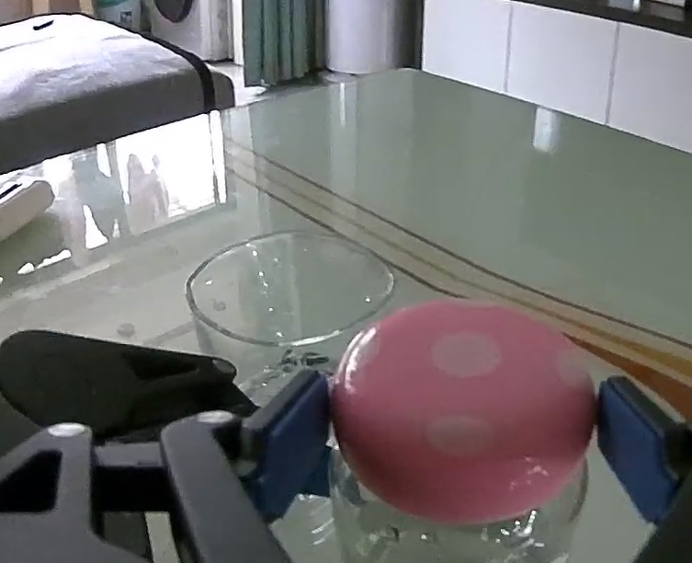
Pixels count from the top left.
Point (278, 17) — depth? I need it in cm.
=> 306.6
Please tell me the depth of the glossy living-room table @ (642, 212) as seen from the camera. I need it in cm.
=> 62.6
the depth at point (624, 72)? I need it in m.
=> 2.108
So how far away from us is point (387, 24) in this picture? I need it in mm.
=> 2940
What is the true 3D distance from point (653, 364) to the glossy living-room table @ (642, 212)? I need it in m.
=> 0.258
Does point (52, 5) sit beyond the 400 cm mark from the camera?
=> no
